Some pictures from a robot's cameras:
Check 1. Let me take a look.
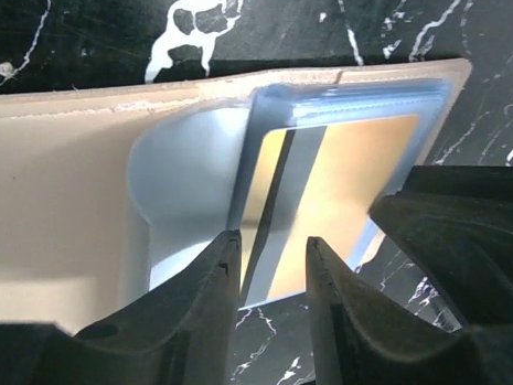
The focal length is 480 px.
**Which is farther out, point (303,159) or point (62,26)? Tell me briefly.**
Point (303,159) is deeper.

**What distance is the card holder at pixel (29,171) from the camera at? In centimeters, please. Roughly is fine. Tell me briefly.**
Close to 11 cm.

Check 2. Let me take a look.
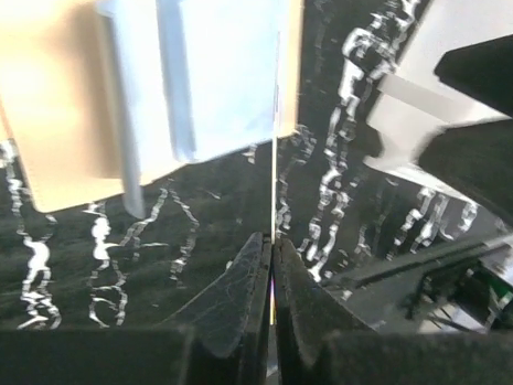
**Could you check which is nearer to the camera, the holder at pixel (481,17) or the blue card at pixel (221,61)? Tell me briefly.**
Looks like the blue card.

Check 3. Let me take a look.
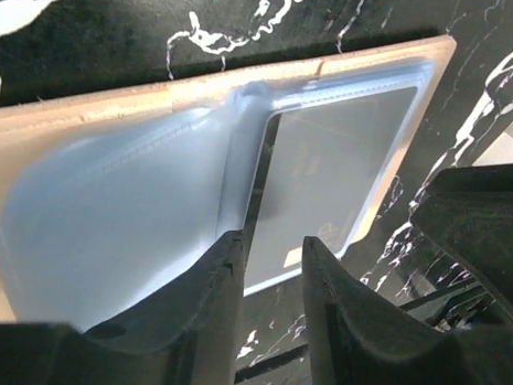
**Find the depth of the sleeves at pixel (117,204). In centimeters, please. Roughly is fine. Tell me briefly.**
The sleeves at pixel (117,204) sits about 12 cm away.

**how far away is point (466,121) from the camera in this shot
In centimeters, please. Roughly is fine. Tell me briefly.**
21 cm from the camera.

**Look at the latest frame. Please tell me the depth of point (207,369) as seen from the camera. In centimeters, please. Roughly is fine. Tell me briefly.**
Roughly 8 cm.

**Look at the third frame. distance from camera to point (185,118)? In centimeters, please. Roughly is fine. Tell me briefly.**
Maybe 12 cm.

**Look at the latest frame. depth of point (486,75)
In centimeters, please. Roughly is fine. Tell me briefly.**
It's roughly 19 cm from the lens.

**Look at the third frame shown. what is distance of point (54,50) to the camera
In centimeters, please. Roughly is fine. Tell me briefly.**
Around 10 cm.

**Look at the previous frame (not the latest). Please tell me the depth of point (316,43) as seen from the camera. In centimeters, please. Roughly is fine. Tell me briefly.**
I'd say 29 cm.

